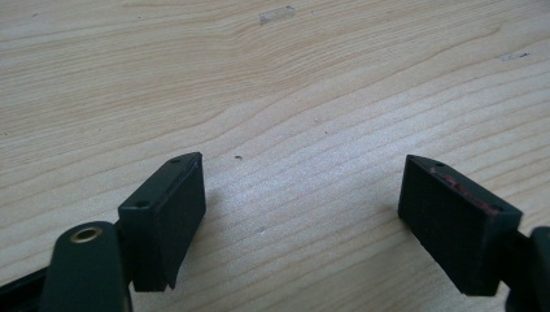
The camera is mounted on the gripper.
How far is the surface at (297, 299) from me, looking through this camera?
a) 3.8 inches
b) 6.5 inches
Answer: a
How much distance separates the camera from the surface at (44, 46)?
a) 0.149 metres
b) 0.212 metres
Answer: a
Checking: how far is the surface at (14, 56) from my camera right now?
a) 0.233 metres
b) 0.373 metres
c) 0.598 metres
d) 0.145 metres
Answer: d
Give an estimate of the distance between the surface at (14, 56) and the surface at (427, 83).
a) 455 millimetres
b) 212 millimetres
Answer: b
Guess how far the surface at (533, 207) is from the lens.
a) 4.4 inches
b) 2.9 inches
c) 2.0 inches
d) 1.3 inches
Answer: a
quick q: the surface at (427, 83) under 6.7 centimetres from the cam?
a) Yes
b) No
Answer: b
